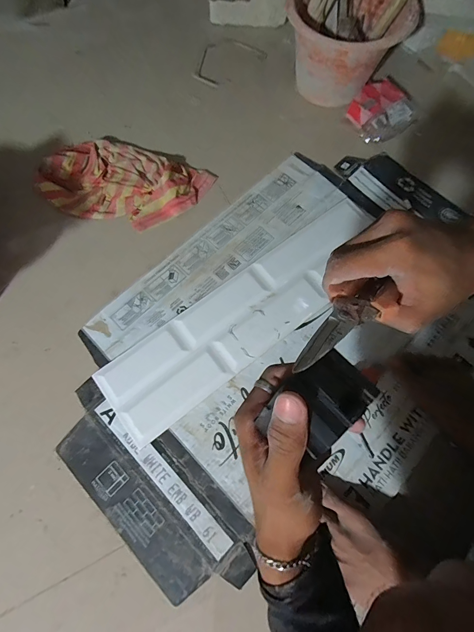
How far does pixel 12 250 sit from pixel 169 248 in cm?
37.8

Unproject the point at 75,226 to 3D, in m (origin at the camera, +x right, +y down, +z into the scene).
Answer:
(-0.312, -0.173, 0.620)

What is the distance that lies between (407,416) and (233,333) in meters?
0.33

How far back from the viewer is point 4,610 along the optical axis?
45.5 cm

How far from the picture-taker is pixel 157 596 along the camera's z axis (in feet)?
1.51

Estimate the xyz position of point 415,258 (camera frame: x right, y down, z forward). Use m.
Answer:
(0.126, -0.040, 0.227)

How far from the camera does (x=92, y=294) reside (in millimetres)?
590

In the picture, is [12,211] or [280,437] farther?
[12,211]

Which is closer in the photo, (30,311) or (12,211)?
(30,311)

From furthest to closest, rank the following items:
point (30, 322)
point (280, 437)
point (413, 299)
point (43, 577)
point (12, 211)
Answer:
1. point (12, 211)
2. point (30, 322)
3. point (43, 577)
4. point (413, 299)
5. point (280, 437)

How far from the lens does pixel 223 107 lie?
0.70m

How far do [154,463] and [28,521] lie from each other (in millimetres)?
198

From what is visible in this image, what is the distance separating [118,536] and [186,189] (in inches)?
23.99

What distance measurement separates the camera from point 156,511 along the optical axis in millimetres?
492

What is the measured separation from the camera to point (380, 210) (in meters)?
0.66

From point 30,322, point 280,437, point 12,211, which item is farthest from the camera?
point 12,211

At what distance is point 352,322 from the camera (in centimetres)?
23.2

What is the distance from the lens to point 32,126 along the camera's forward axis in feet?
2.28

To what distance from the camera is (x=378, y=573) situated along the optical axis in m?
0.43

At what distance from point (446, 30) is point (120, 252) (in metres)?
0.83

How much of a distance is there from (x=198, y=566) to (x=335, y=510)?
0.711 feet

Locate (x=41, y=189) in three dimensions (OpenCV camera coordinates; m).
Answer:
(-0.373, -0.242, 0.615)
